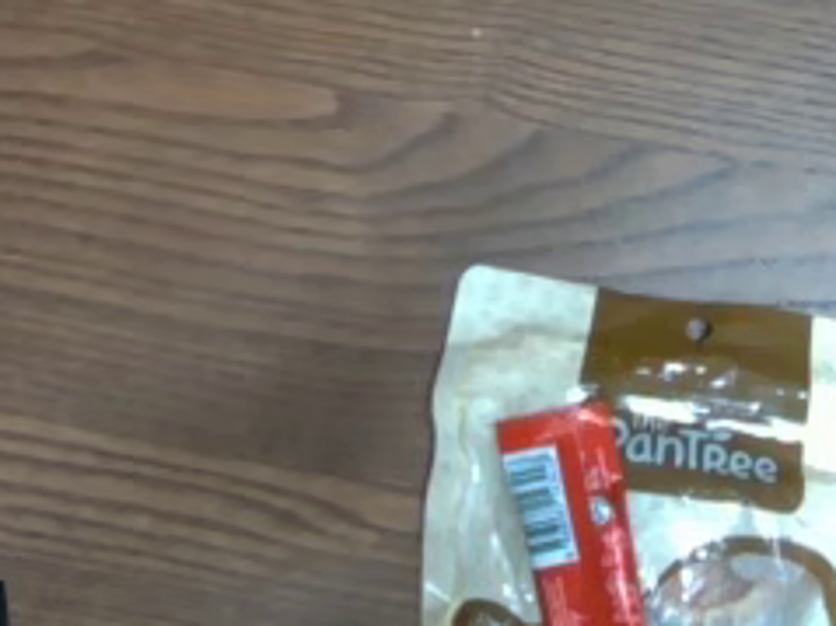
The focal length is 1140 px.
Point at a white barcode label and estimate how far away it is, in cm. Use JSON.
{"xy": [529, 466], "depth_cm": 32.7}
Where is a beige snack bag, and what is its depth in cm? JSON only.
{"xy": [778, 407], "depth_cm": 34.6}
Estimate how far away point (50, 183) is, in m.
0.372
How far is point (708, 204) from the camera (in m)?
0.373
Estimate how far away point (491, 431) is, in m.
0.350
